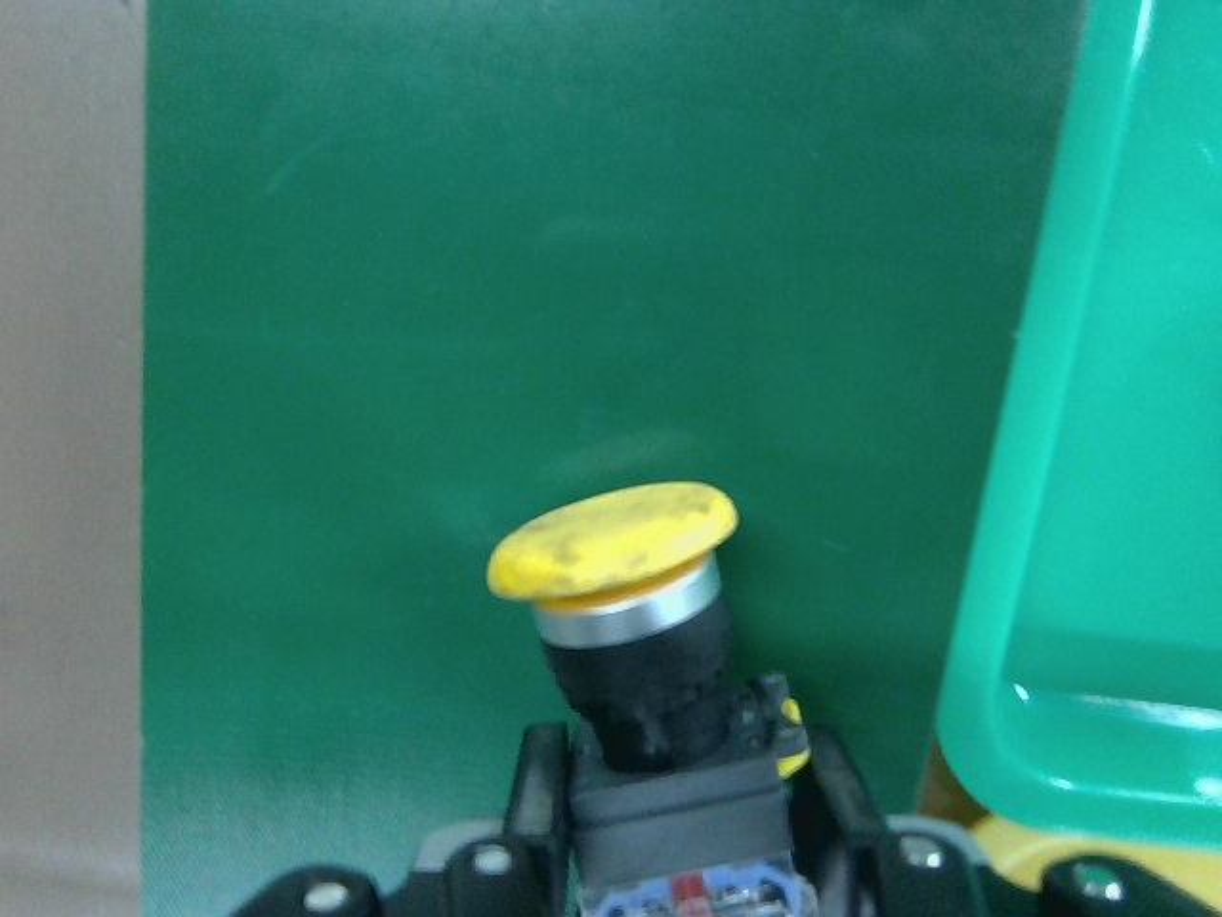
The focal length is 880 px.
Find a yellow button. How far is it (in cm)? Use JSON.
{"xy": [608, 543], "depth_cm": 13.7}
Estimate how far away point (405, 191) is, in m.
0.143
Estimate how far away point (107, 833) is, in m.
0.252
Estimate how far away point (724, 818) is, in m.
0.136
